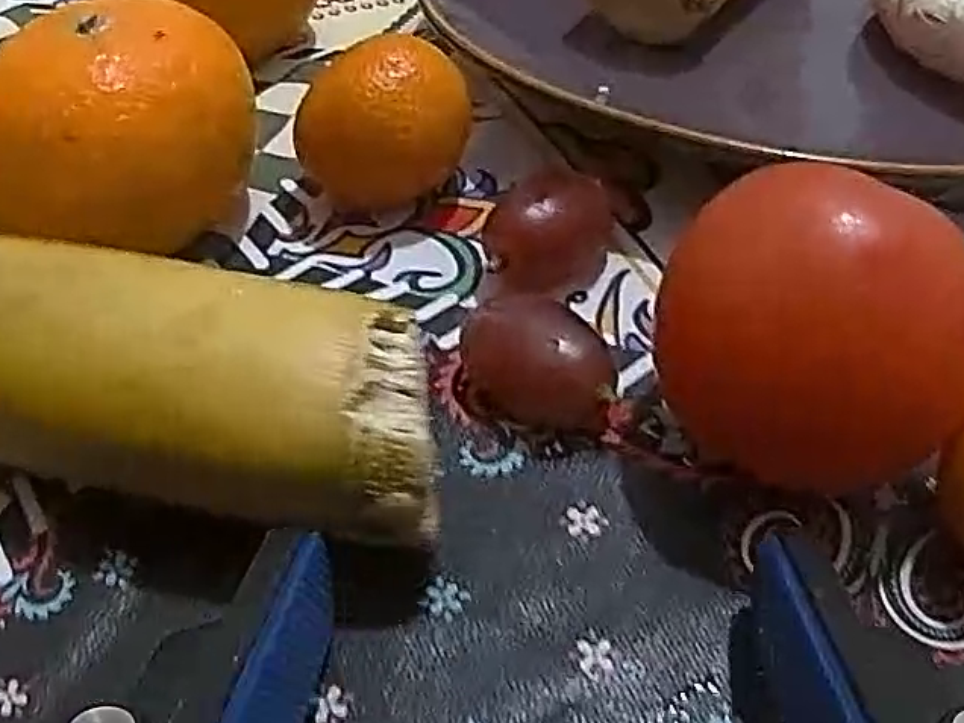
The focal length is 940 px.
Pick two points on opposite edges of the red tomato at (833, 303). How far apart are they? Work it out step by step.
Real size ≈ 4.4 cm
Opposite edges: (757, 478), (886, 185)
Size in pixels = √((886 - 757)² + (478 - 185)²) = 320 px
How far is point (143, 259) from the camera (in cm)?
12.9
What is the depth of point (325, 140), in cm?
17.8
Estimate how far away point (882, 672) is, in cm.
8.4
